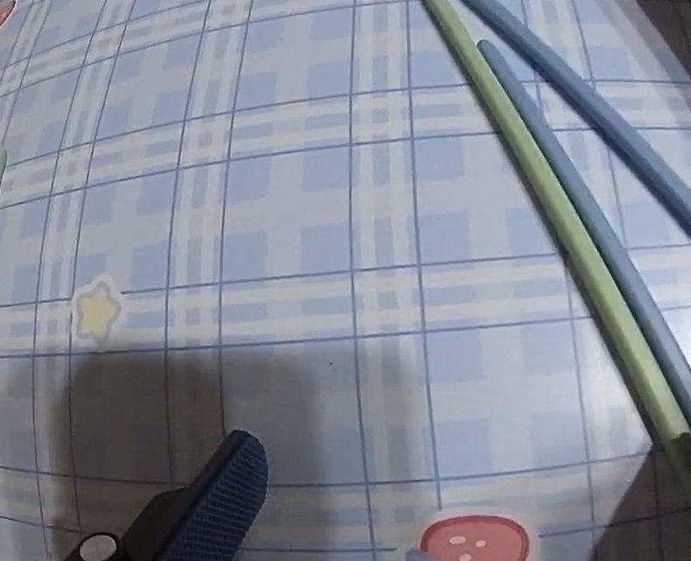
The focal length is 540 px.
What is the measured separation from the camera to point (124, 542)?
0.078 meters

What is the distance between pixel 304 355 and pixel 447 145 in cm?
6.4

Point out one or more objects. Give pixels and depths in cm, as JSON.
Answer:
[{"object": "green chopstick", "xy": [572, 234], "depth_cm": 11.9}]

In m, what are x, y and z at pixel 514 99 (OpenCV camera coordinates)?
(0.043, -0.049, 0.133)

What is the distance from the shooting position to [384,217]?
0.436 feet

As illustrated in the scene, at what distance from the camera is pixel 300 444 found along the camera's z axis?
0.124 meters

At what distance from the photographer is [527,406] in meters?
0.115

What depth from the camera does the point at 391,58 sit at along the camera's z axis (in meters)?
0.145

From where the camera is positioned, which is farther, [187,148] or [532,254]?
[187,148]

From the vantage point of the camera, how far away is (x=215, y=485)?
0.097 m

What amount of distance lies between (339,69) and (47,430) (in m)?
0.135

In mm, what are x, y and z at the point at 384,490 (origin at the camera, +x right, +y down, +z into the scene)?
(7, 48, 117)

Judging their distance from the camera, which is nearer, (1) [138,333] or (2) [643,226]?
(2) [643,226]

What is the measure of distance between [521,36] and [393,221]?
66 mm

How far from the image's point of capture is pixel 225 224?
0.141 meters

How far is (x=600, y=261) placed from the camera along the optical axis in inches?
4.60

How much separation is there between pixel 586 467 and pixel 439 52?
11.7 centimetres

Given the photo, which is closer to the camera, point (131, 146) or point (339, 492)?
point (339, 492)
